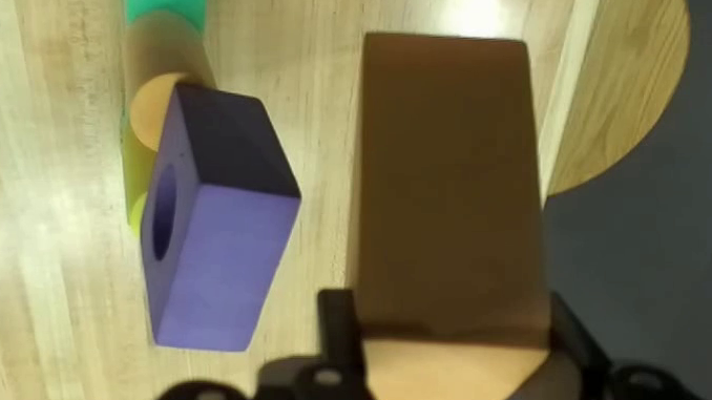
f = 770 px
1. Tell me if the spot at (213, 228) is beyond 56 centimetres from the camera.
No
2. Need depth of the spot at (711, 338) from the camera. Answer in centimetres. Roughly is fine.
230 centimetres
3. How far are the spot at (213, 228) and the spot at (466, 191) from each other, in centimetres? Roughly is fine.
11 centimetres
